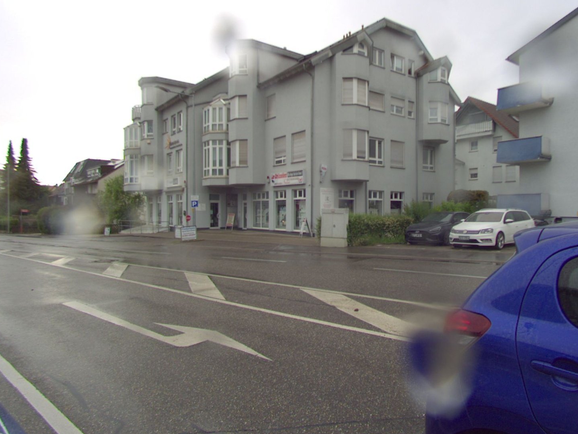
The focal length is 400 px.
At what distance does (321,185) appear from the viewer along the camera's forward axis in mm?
22154

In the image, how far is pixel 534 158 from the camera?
60.2 ft

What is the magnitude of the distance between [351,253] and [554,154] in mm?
11363

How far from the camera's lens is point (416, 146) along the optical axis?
2690cm

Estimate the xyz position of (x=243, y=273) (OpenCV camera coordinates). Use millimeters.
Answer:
(-1152, 1393, 10256)

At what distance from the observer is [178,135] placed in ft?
100.0

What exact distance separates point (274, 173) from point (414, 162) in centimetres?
960

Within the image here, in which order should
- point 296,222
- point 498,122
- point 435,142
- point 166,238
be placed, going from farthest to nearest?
point 498,122 > point 435,142 > point 166,238 > point 296,222

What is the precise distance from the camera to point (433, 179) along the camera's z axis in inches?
1102

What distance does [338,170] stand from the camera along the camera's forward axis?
72.5ft

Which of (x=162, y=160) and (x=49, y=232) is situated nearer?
(x=162, y=160)

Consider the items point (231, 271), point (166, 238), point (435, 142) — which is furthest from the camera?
point (435, 142)

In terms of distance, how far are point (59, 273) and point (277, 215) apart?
50.9ft

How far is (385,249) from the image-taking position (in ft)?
50.1

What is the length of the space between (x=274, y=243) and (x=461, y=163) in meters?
27.0

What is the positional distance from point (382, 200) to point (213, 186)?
11360 millimetres

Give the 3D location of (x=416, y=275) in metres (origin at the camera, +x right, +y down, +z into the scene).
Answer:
(2.90, 1.29, 8.99)

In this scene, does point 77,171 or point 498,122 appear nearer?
point 498,122

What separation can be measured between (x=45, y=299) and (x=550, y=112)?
21537mm

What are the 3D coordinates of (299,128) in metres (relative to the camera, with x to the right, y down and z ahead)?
(0.64, -4.94, 22.98)

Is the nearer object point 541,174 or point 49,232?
point 541,174

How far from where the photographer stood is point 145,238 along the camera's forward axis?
92.0 ft

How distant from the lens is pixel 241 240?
74.3ft
